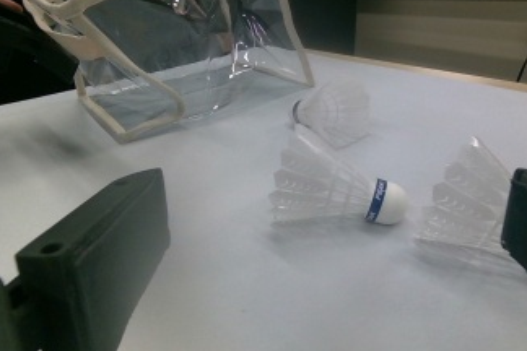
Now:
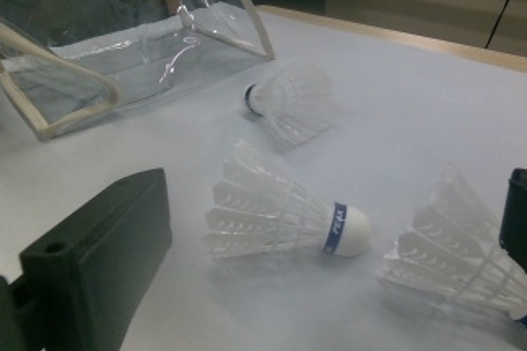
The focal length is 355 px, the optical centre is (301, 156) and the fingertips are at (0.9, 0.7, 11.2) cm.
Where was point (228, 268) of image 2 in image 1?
[285, 233]
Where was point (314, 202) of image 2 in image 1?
[358, 181]
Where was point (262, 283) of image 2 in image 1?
[314, 243]
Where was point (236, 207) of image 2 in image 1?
[293, 189]
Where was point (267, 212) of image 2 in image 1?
[318, 191]
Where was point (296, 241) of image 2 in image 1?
[343, 211]
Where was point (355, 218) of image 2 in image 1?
[394, 192]
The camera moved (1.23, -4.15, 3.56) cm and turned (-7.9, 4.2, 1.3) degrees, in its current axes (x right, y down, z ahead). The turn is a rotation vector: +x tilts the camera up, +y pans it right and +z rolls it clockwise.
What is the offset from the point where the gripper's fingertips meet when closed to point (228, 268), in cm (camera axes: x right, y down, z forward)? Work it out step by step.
In image 1: (285, 233)
Lens distortion: small
Corrected for the turn = (285, 233) rotated by (7.9, -4.2, -1.3) degrees = (261, 184)
Parallax in y = 184 - 268 = -84 px
Pixels from centre = 184 - 156 = 28 px
Depth = (focal length * move down - pixels from centre * move ahead) / parallax = (355 * (-4.15) - 28 * 3.56) / (-84) = (-1473.25 - 99.68) / (-84) = -1572.93 / (-84) = 18.7 cm
Right of the camera = (x - centre x) * depth / focal length = (228 - 301) * 18.7 / 355 = -3.8 cm
Down from the camera = (y - centre y) * depth / focal length = (268 - 156) * 18.7 / 355 = 5.9 cm
Offset = (right, down, depth) - fingertips = (-3.8, 5.9, 18.7) - (0.9, 0.7, 11.2) = (-4.7, 5.2, 7.5) cm
Would closing now pinch that exact spot? no
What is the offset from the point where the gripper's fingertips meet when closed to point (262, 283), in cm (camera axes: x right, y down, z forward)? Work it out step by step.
In image 1: (314, 243)
Lens distortion: small
Corrected for the turn = (314, 243) rotated by (7.9, -4.2, -1.3) degrees = (289, 192)
Parallax in y = 192 - 283 = -91 px
Pixels from centre = 192 - 156 = 36 px
Depth = (focal length * move down - pixels from centre * move ahead) / parallax = (355 * (-4.15) - 36 * 3.56) / (-91) = (-1473.25 - 128.16) / (-91) = -1601.41 / (-91) = 17.6 cm
Right of the camera = (x - centre x) * depth / focal length = (262 - 301) * 17.6 / 355 = -1.9 cm
Down from the camera = (y - centre y) * depth / focal length = (283 - 156) * 17.6 / 355 = 6.3 cm
Offset = (right, down, depth) - fingertips = (-1.9, 6.3, 17.6) - (0.9, 0.7, 11.2) = (-2.8, 5.6, 6.4) cm
Would closing now pinch that exact spot? no
